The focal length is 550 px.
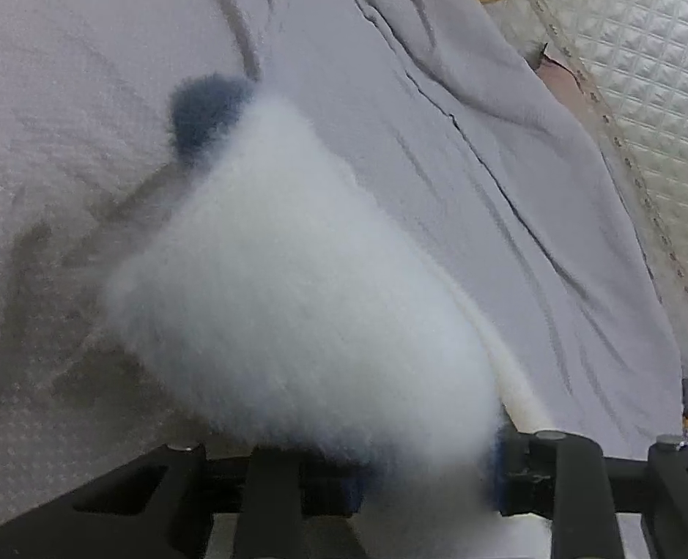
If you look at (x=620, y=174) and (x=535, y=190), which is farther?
(x=620, y=174)

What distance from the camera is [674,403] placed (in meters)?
0.979

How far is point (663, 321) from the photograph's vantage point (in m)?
0.949

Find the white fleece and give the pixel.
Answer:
(300,291)

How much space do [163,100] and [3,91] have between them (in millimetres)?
116

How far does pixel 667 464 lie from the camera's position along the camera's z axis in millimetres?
79

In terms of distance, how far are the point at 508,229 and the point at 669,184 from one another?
0.588 m

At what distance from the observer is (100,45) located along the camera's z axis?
0.312 meters

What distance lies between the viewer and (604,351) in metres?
0.881

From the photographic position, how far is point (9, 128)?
25.2cm

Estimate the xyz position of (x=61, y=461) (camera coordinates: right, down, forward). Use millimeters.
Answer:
(-137, 84, 229)

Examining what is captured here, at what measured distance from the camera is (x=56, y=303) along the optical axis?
0.826ft

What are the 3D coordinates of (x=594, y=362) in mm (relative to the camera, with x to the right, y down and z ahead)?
(403, 136, 826)

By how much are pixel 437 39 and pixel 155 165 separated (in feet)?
1.742

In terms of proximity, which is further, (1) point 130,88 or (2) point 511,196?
(2) point 511,196

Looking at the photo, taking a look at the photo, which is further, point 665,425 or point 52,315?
point 665,425

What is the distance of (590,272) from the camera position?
34.15 inches

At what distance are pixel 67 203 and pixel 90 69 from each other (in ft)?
0.311
